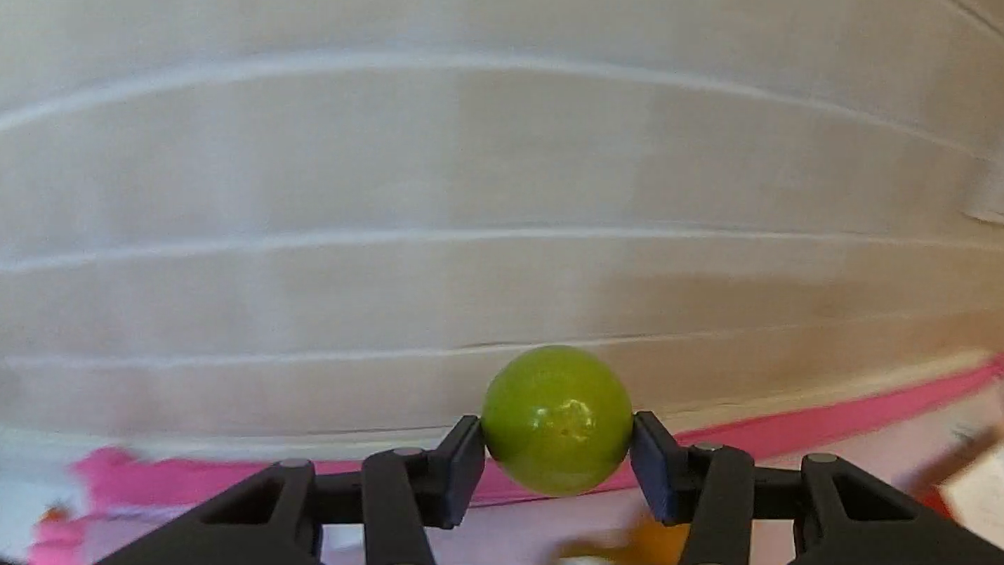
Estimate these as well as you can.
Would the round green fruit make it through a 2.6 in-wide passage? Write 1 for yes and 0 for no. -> 1
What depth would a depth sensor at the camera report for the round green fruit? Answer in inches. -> 5.2
